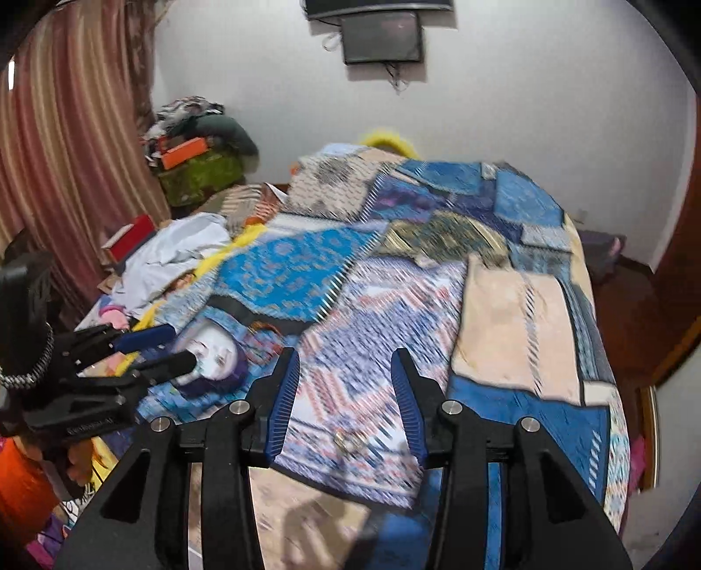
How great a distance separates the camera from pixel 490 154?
115.8 centimetres

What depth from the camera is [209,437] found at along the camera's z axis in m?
0.059

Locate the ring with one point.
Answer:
(348, 439)

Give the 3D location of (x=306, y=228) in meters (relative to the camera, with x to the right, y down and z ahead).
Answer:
(-0.084, -0.150, 0.642)

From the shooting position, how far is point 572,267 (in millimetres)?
414

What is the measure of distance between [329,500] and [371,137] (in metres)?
1.579

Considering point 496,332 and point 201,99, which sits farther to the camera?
point 201,99

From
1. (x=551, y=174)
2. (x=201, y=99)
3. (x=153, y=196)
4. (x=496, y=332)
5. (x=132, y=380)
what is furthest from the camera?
(x=153, y=196)

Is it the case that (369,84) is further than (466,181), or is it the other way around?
(369,84)

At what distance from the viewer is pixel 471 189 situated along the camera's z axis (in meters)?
0.668

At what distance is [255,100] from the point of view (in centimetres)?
135.6

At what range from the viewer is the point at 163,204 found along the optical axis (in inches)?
60.79

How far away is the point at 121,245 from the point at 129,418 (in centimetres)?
124.7

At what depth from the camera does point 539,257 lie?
0.459 m

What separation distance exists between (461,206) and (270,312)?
1.719 ft

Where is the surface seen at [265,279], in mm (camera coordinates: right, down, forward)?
(-120, -18, 418)

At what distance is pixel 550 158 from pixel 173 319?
67.81 inches

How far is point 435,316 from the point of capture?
28.3cm
